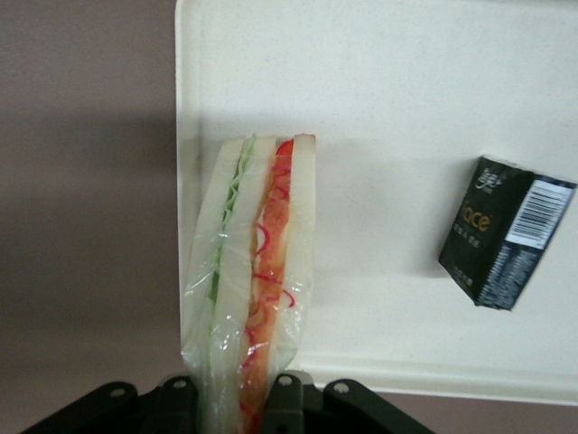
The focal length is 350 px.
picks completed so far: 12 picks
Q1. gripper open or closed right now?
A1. It's open, with the two black fingers spread apart.

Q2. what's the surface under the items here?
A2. A shallow white tray sitting on a plain brownish-grey surface.

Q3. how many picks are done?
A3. 12 picks

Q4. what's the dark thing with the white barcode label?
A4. It's a small black box with printed packaging.

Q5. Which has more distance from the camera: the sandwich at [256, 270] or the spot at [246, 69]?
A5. spot at [246, 69]

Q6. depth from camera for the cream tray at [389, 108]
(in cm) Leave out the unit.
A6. 20.8

